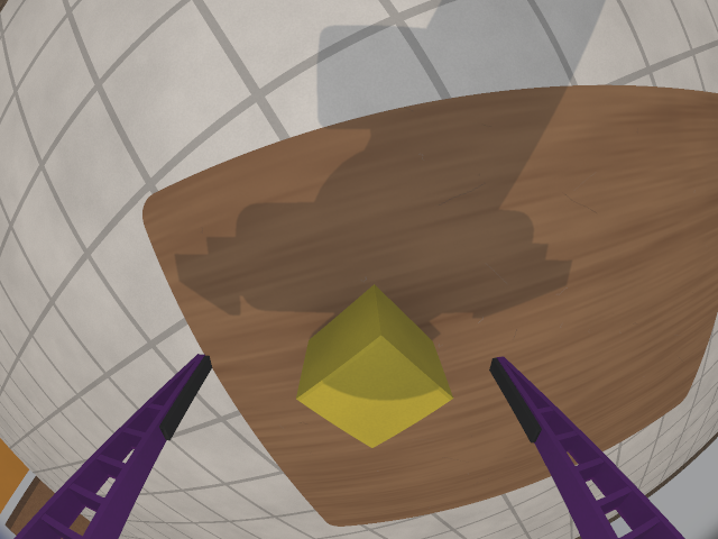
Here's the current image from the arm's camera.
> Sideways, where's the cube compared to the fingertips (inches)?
0.3 inches right.
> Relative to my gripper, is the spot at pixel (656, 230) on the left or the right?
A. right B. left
A
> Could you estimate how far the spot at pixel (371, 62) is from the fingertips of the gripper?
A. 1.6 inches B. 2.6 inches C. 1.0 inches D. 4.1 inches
D
